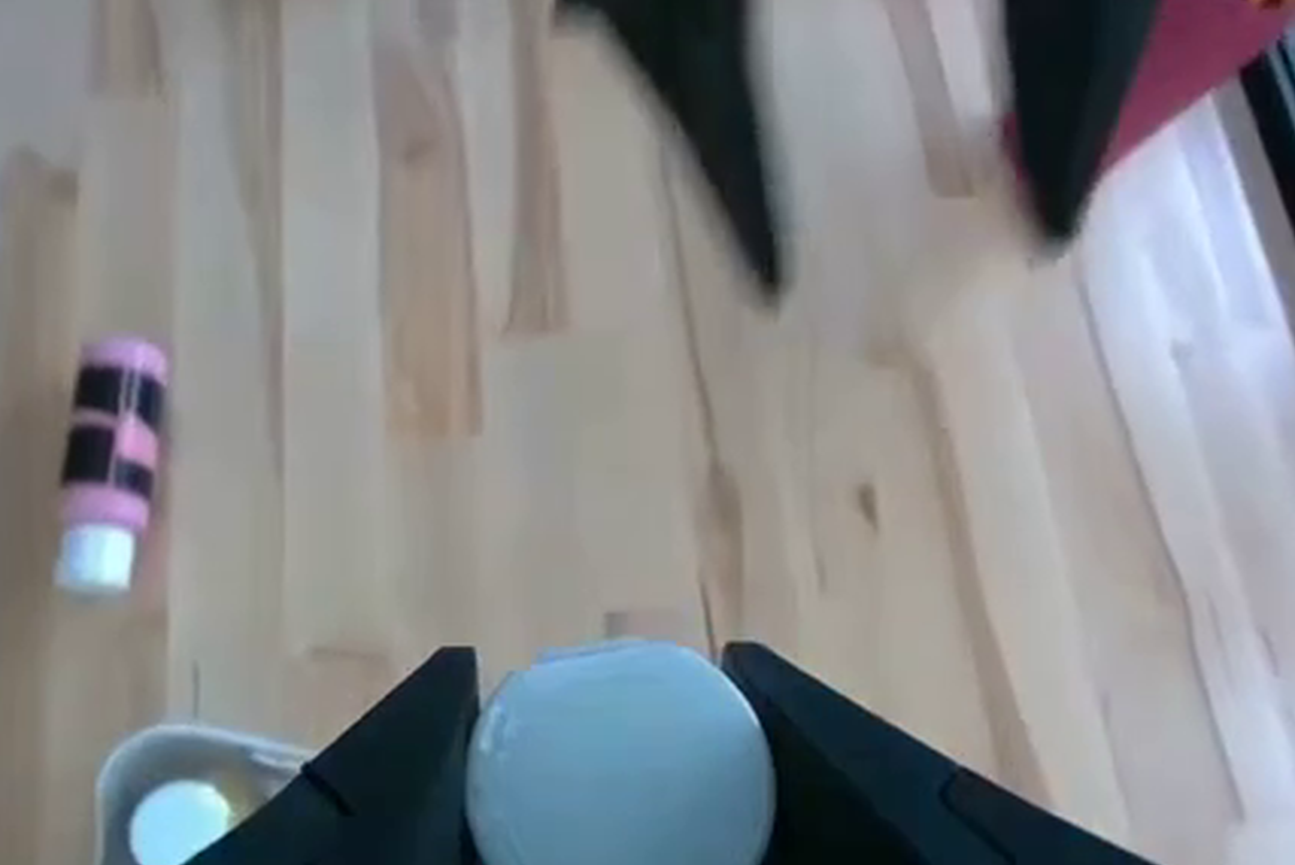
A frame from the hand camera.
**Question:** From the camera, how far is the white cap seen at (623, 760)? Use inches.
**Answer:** Roughly 3.3 inches.

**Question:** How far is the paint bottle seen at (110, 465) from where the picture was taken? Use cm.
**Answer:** The depth is 37.6 centimetres.

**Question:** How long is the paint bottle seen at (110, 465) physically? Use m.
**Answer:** 0.103 metres, roughly.

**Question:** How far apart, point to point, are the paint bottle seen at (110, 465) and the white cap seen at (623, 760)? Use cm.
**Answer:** I'd say 33.8 centimetres.

